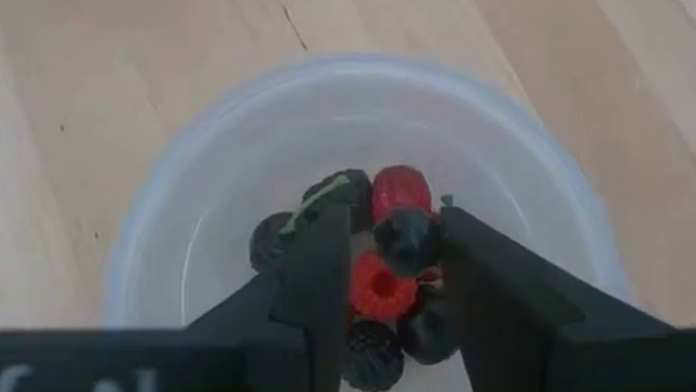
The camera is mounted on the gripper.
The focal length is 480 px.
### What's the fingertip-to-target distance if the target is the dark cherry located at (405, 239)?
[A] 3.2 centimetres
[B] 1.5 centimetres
[B]

